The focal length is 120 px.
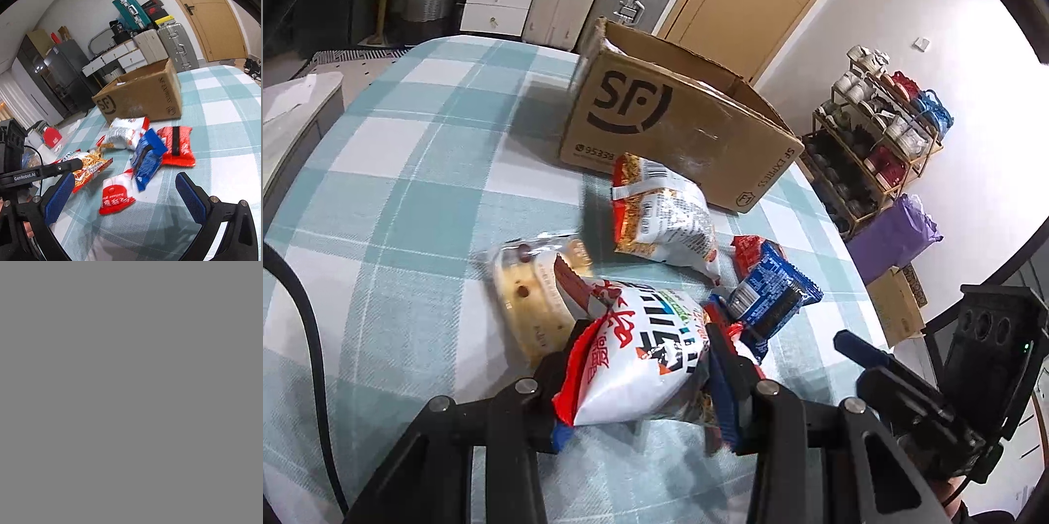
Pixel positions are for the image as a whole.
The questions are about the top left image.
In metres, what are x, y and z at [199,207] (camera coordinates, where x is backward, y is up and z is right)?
(-0.062, -0.051, 0.048)

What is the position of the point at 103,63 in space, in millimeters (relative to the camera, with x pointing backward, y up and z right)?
(-1618, 1012, -397)

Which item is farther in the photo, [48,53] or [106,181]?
[48,53]

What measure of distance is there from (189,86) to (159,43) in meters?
1.335

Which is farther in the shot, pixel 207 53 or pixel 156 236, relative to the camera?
pixel 207 53

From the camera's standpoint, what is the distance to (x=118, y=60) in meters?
1.559

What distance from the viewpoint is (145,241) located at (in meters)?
0.108

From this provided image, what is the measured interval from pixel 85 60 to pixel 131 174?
95.01 inches

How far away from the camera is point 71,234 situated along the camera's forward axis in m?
0.150

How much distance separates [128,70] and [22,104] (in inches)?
118.87

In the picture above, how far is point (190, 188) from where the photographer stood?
0.079 m

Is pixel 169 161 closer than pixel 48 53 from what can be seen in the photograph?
Yes

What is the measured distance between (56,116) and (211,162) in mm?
3458

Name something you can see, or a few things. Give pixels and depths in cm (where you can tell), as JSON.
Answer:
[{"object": "dark fridge", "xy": [63, 66], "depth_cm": 175.1}, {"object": "door", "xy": [217, 26]}, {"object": "held bag", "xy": [91, 162], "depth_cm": 20.0}]

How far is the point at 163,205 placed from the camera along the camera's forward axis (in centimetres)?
13.9

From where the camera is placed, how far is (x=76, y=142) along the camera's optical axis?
0.418m

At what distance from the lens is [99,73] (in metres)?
1.884

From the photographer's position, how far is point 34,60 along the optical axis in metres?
1.751
